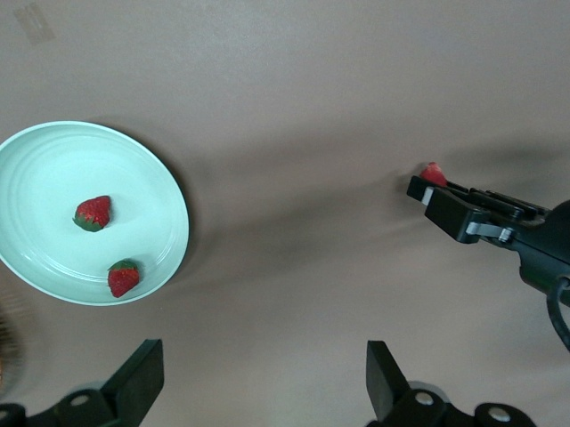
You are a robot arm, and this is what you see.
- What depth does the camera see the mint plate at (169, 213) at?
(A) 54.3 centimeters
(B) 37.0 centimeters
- (B) 37.0 centimeters
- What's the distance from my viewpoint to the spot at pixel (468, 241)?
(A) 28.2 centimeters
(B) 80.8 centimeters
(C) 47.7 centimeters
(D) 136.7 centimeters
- (A) 28.2 centimeters
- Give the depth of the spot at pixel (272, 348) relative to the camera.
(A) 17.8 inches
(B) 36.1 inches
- (A) 17.8 inches
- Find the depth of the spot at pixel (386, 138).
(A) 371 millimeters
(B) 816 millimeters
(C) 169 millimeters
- (A) 371 millimeters
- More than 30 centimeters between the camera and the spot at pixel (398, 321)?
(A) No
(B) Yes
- (B) Yes
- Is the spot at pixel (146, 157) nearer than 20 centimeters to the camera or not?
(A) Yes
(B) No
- (B) No
